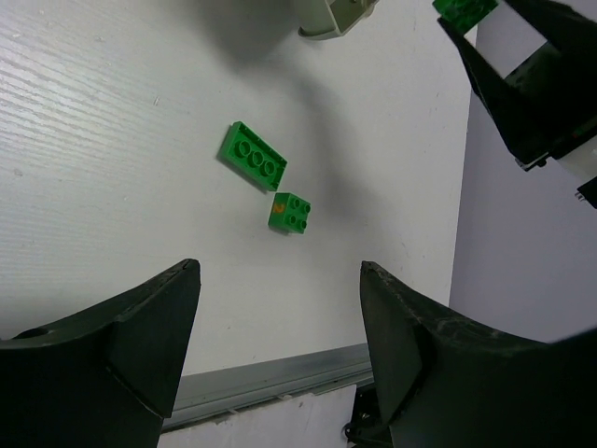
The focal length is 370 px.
From the look of it, the point at (387, 321) is 10.5 centimeters from the camera.
When the point at (16, 207) and the point at (510, 78) are compared by camera distance, the farther is the point at (510, 78).
The distance between the camera and the point at (215, 71) comes out to 29.3 centimeters.
The point at (430, 240) appears at a camera distance of 63.4 centimeters.
Looking through the camera, the point at (510, 106) is about 24.9 centimeters away.
Taking depth into account, the point at (474, 146) and the point at (215, 71) are 67.6 centimeters apart.
The z-distance from the camera to the point at (474, 146) is 78.8 centimeters.
